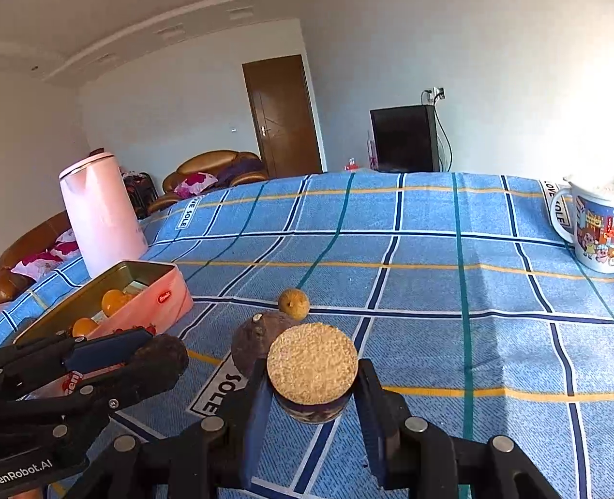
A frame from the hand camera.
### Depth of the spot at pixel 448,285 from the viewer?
Depth: 9.6 inches.

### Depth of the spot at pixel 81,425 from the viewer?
Depth: 2.9 inches.

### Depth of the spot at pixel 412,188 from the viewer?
Depth: 15.4 inches.

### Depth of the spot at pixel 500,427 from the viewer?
Depth: 4.4 inches.

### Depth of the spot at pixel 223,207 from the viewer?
Depth: 20.2 inches.

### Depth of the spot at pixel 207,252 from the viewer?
Depth: 16.9 inches.

